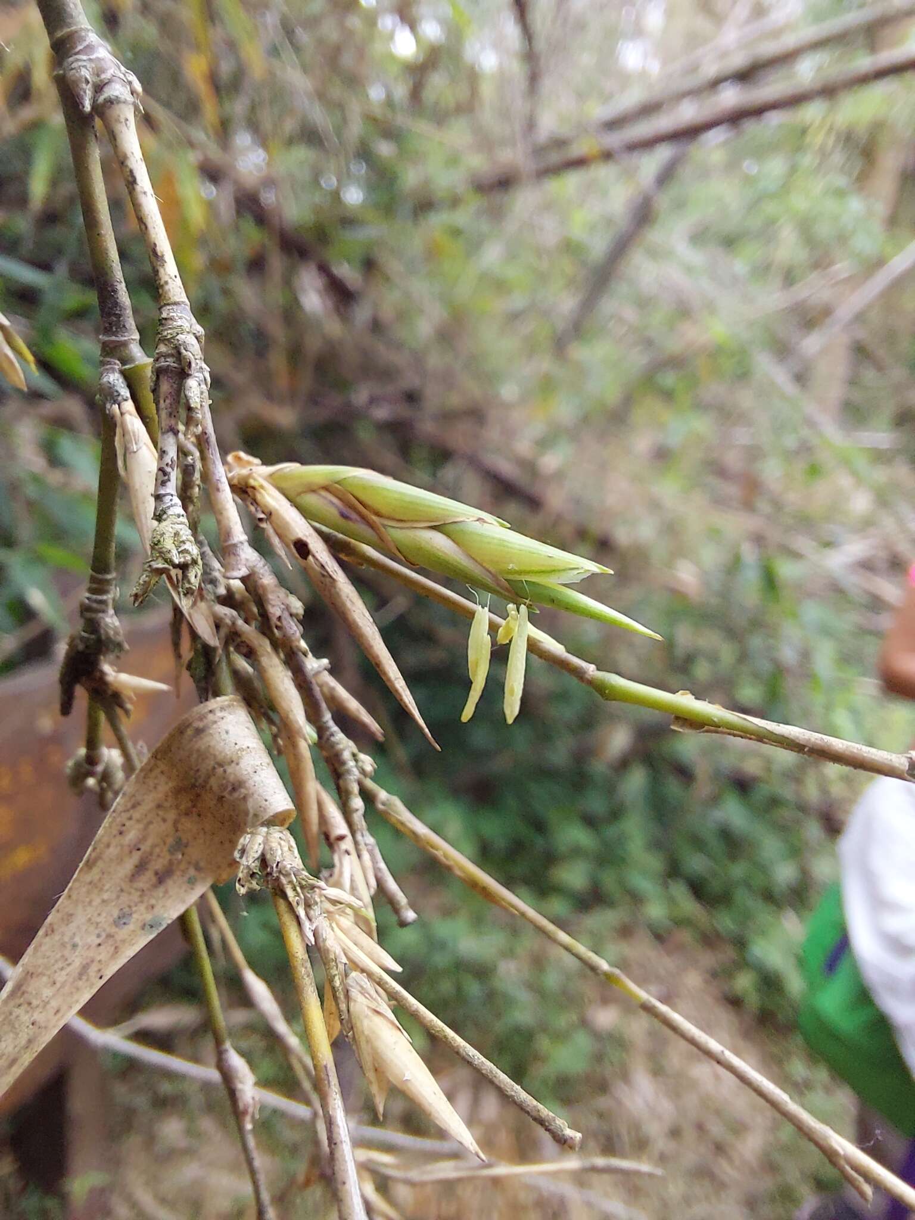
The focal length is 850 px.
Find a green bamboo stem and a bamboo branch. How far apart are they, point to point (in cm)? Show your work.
Green bamboo stem: pixel (205, 974), depth ~ 10.4 cm
Bamboo branch: pixel (510, 1170), depth ~ 12.6 cm
Difference across the image ~ 5.4 cm
Depth difference = 12.6 - 10.4 = 2.2 cm
Distance = sqrt(difference across the image**2 + depth difference**2) = sqrt(5.4**2 + 2.2**2) = 5.8 cm
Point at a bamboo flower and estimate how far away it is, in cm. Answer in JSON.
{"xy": [437, 534], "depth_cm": 7.7}
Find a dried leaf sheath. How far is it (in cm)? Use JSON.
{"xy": [142, 506], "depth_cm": 8.1}
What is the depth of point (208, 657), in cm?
7.9
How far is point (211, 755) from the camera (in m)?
0.075
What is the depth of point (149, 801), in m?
0.076
